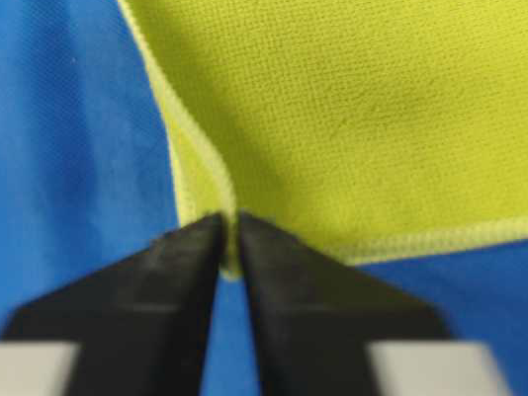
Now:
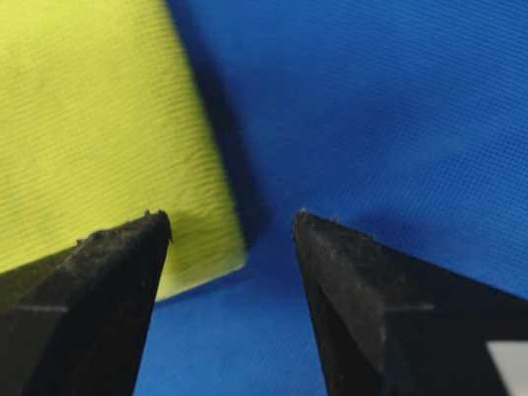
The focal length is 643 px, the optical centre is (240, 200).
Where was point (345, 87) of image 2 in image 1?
out of view
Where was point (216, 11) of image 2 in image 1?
out of view
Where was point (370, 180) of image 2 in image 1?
out of view
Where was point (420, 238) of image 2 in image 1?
out of view
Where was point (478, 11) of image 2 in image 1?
out of view
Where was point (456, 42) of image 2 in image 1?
out of view
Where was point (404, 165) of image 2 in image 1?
out of view
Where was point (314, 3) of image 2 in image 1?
out of view
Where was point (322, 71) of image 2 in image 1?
out of view
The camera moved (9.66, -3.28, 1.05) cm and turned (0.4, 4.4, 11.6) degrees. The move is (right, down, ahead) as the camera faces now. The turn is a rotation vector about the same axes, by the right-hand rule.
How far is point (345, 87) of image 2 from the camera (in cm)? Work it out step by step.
In image 1: out of view, so can't triangulate
Depth ≈ 19.9 cm
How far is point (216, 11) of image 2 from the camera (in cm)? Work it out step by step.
In image 1: out of view, so can't triangulate
Depth ≈ 20.3 cm
